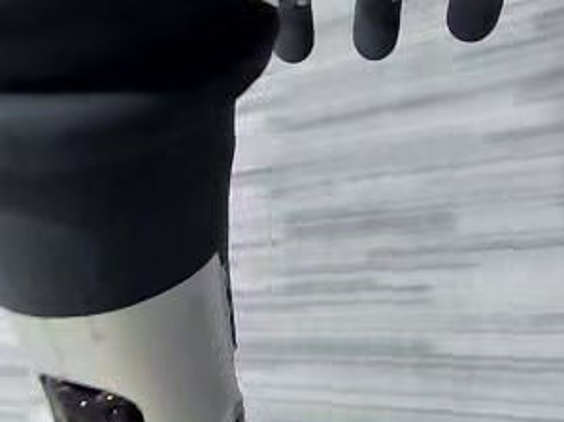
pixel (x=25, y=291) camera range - 6.2cm
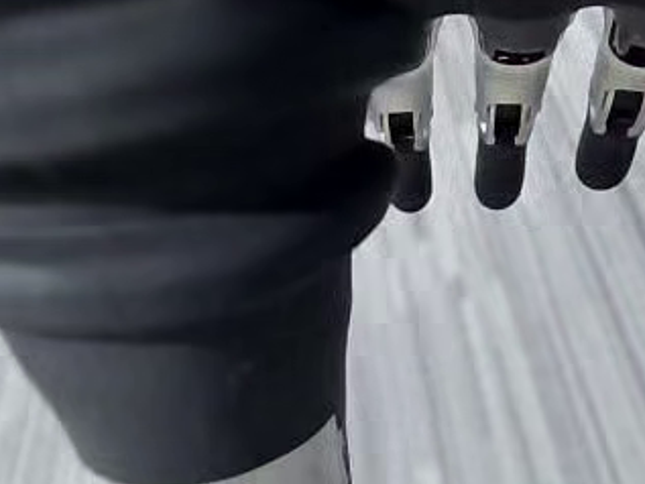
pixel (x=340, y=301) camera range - 6.6cm
